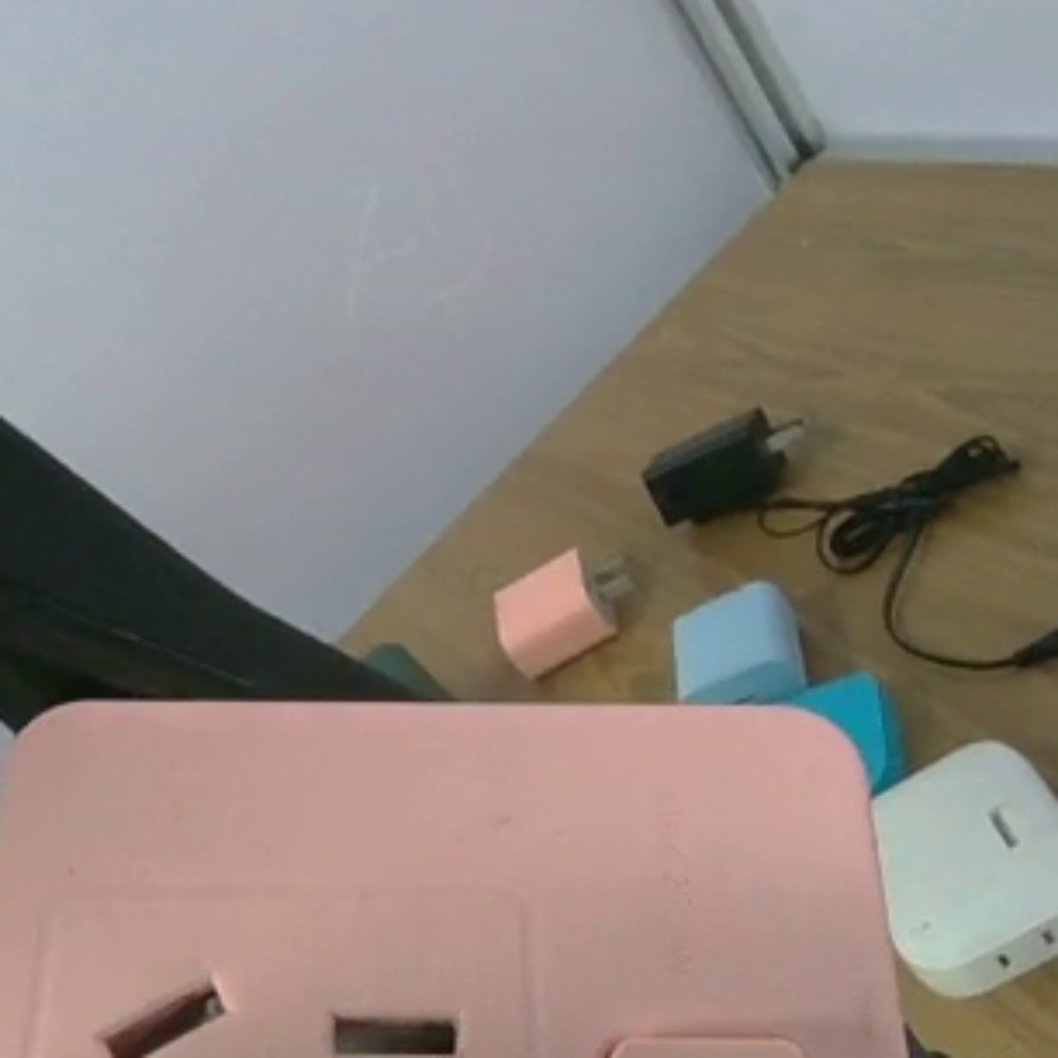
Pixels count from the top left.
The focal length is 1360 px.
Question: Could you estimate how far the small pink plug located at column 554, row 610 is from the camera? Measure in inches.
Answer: 21.6 in

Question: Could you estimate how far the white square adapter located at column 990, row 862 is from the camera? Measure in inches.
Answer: 14.4 in

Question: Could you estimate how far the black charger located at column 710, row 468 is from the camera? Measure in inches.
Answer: 21.3 in

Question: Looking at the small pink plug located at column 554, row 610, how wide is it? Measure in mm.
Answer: 40 mm

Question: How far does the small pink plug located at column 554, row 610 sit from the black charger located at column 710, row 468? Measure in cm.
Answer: 8.4 cm

